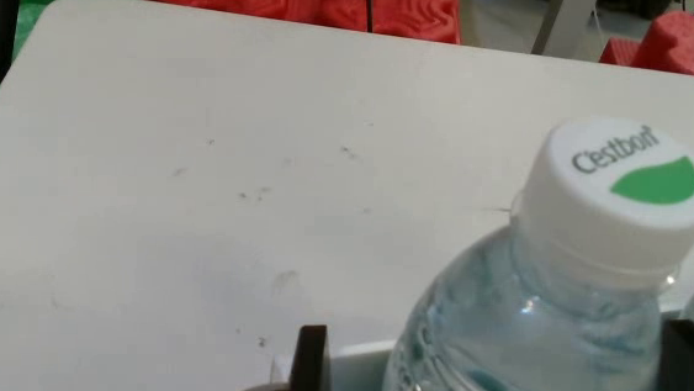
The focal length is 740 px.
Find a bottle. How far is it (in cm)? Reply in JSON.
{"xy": [524, 357], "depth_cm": 15.1}
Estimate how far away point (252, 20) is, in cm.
49.9
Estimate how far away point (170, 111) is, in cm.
42.2
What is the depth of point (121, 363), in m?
0.305
